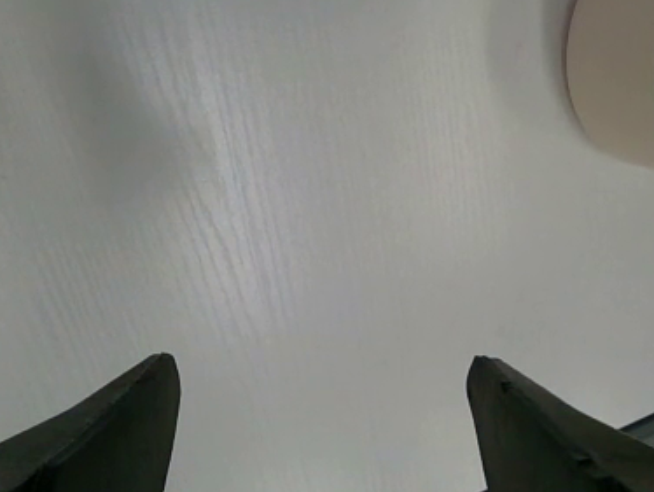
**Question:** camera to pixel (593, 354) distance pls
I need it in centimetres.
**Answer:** ~37.0 centimetres

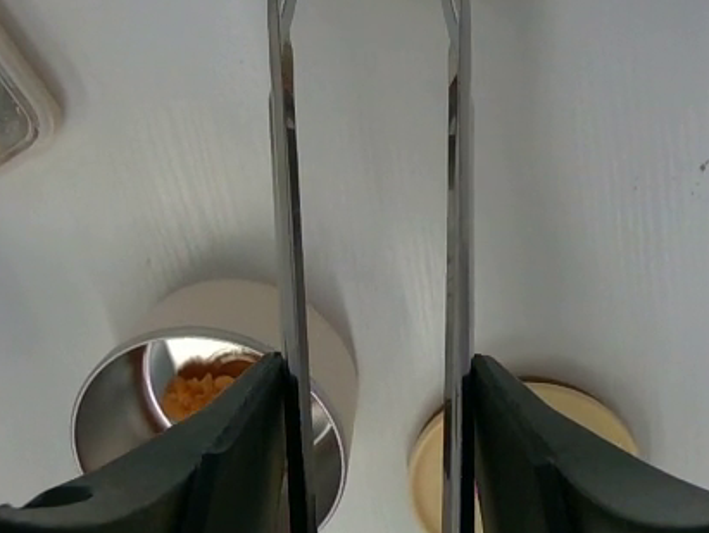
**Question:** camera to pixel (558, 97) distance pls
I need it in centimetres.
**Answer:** ~27.1 centimetres

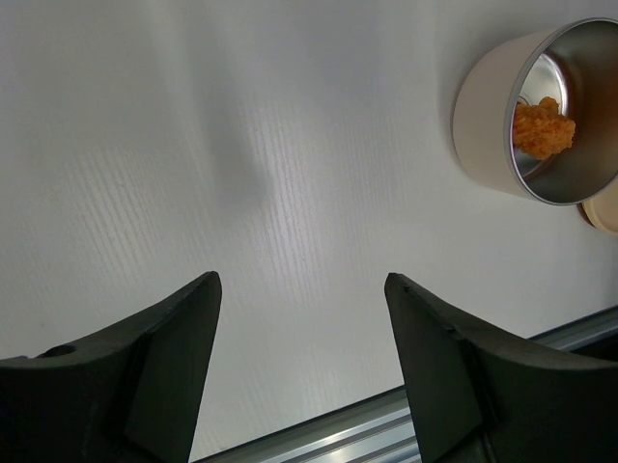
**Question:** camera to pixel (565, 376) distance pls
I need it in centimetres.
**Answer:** ~4.9 centimetres

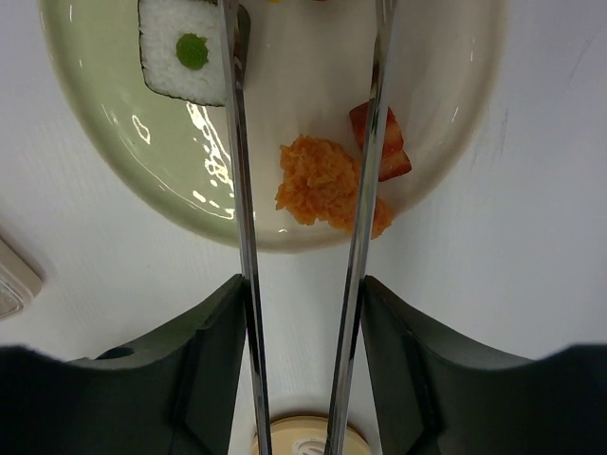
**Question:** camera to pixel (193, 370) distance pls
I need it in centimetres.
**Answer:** ~7.4 centimetres

